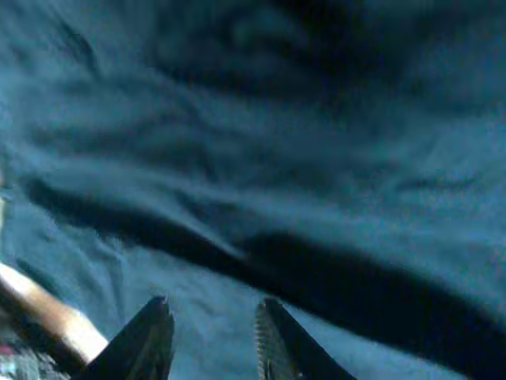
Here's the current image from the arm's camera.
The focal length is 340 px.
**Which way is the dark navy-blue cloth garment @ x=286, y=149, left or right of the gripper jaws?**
right

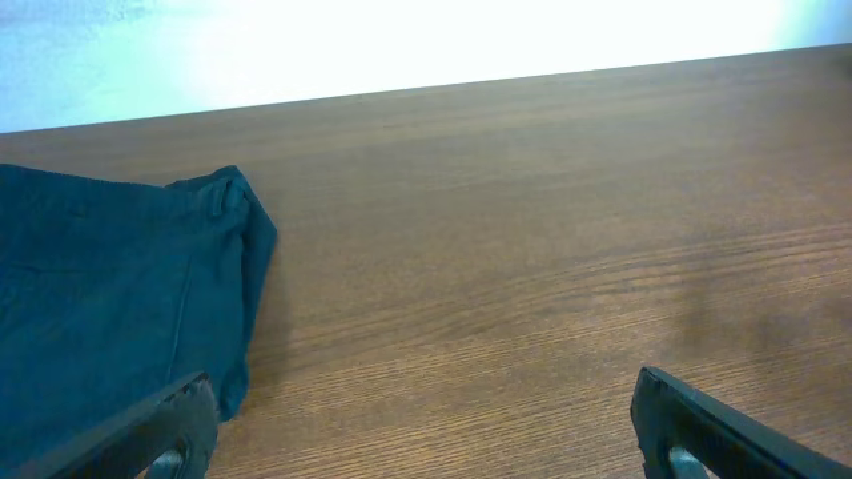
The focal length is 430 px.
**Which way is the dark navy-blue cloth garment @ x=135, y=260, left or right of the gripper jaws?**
left

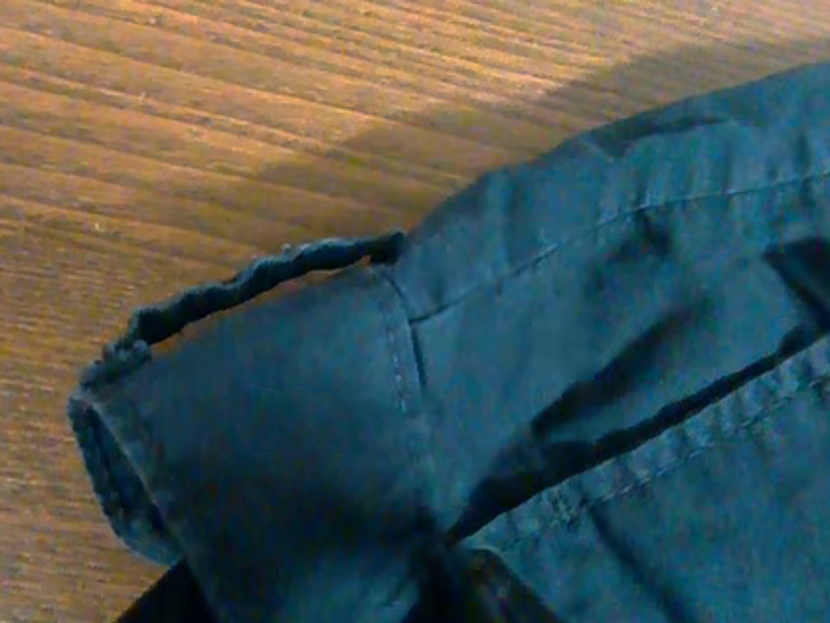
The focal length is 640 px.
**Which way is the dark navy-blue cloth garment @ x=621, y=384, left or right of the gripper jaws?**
right

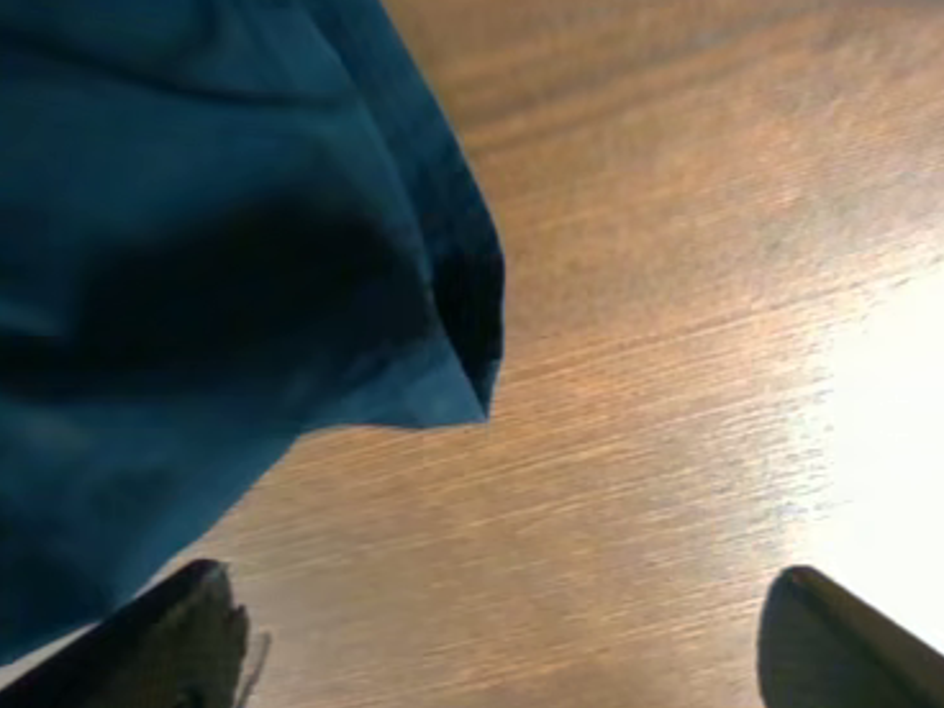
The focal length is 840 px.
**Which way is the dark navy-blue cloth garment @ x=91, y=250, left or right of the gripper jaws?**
left

